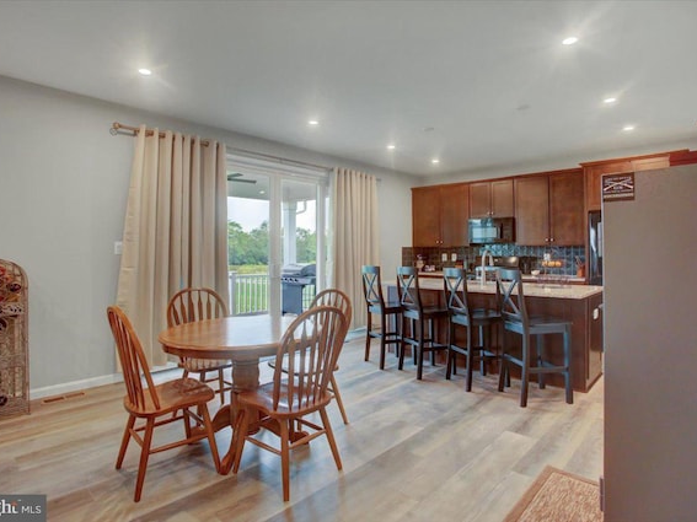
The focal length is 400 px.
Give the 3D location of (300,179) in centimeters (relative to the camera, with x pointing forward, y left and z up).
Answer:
(540, 65, 110)

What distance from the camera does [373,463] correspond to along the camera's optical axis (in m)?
2.29

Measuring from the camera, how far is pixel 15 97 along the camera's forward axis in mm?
3238

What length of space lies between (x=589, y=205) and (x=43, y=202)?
19.4ft

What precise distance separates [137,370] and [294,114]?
9.43 feet

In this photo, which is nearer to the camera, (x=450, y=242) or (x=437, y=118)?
(x=437, y=118)

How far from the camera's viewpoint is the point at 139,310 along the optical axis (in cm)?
377

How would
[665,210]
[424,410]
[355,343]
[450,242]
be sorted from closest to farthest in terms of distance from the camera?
[665,210], [424,410], [355,343], [450,242]

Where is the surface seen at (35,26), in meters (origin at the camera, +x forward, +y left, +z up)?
(2.47, 1.92, 1.44)

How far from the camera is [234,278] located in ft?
15.3

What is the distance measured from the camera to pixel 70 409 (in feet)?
10.3

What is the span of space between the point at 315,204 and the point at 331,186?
1.13 feet

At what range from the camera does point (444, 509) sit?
1.88m

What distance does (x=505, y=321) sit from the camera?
3.47 metres

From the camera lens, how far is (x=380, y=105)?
12.2 ft

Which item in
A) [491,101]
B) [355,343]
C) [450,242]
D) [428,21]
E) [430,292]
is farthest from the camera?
[450,242]

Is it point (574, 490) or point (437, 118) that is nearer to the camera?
point (574, 490)

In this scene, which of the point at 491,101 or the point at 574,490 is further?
the point at 491,101

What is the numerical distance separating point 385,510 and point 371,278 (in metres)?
2.81

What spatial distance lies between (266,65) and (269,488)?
2780mm

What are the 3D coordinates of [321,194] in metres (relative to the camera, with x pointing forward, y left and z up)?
(5.68, 0.38, 0.94)

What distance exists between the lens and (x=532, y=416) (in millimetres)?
2924

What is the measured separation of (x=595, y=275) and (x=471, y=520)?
422 cm
